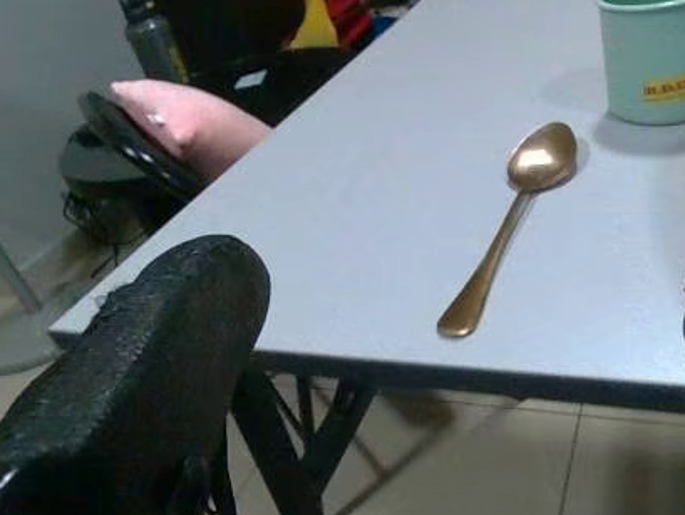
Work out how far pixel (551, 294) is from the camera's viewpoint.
Around 0.319 m.
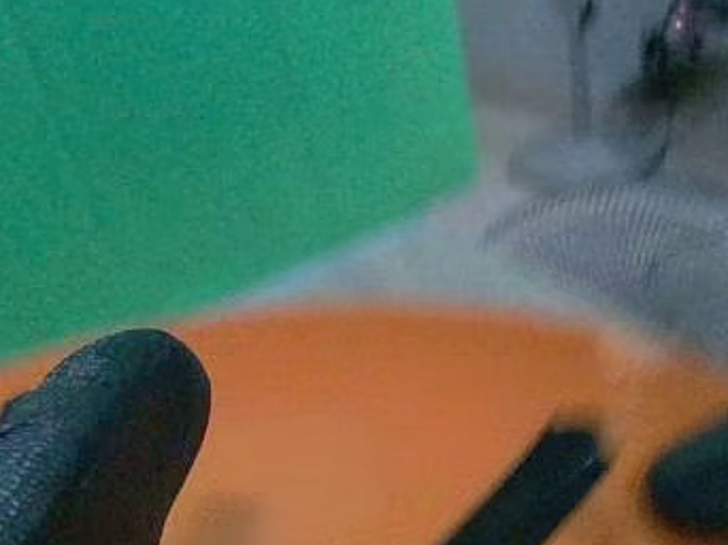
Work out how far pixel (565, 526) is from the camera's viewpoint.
Around 0.194 m.
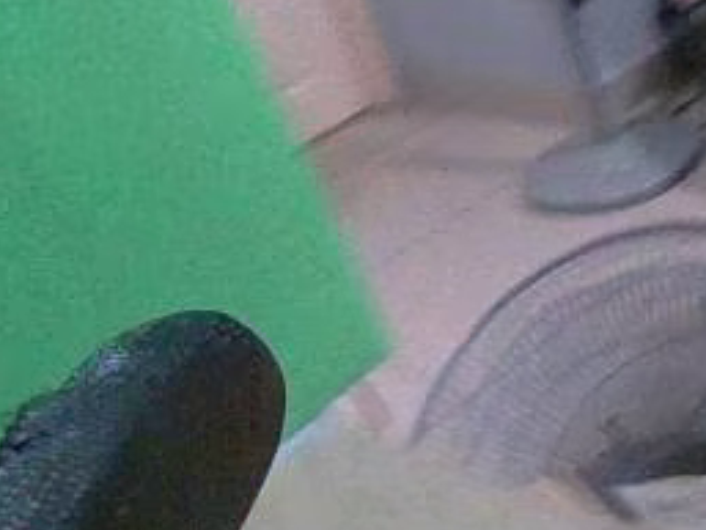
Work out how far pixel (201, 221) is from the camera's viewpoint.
Around 0.389 m.
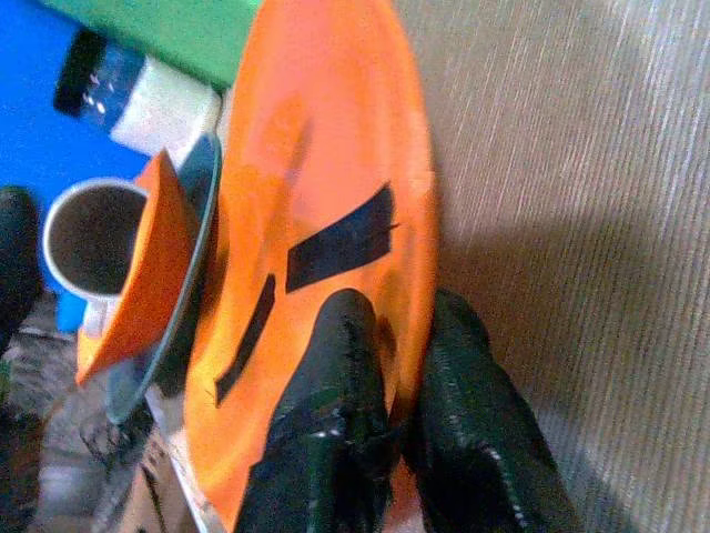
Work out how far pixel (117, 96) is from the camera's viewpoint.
Around 0.460 m.
